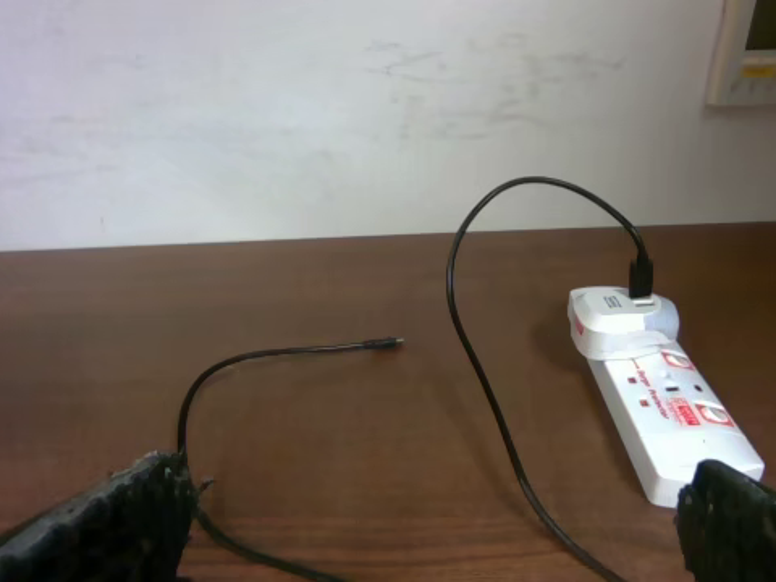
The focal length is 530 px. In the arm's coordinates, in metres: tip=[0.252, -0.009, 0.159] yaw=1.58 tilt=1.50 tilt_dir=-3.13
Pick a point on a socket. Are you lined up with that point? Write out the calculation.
Socket: pixel (673, 411)
Where the gripper would land if it went straight down: below the picture
Error right in the picture ≈ 0.134 m
Error up in the picture ≈ 0.176 m
Picture right, in the arm's axes = (cos(yaw), sin(yaw)) = (cos(1.58), sin(1.58)) = (-0.009, 1.000)
Picture up, in the arm's axes = (-sin(yaw), cos(yaw)) = (-1.000, -0.009)
Move = error right * picture right + error up * picture up = 0.134 * (-0.009, 1.000) + 0.176 * (-1.000, -0.009) = (-0.177, 0.132) m
New position = tip + move = (0.252, -0.009) + (-0.177, 0.132) = (0.075, 0.123) m
Distance to move = sqrt((-0.177)^2 + 0.132^2) = 0.221 m
Lined up (within 0.02 m)? 0.221 >= 0.02, so no
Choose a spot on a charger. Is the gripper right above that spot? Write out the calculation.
Charger: pixel (450, 282)
Where the gripper would land if it went straight down: below the picture
Error right in the picture ≈ 0.000 m
Error up in the picture ≈ 0.334 m
Picture right, in the arm's axes = (cos(yaw), sin(yaw)) = (cos(1.58), sin(1.58)) = (-0.009, 1.000)
Picture up, in the arm's axes = (-sin(yaw), cos(yaw)) = (-1.000, -0.009)
Move = error right * picture right + error up * picture up = 0.000 * (-0.009, 1.000) + 0.334 * (-1.000, -0.009) = (-0.334, -0.003) m
New position = tip + move = (0.252, -0.009) + (-0.334, -0.003) = (-0.082, -0.012) m
Distance to move = sqrt((-0.334)^2 + (-0.003)^2) = 0.334 m
Lined up (within 0.02 m)? 0.334 >= 0.02, so no
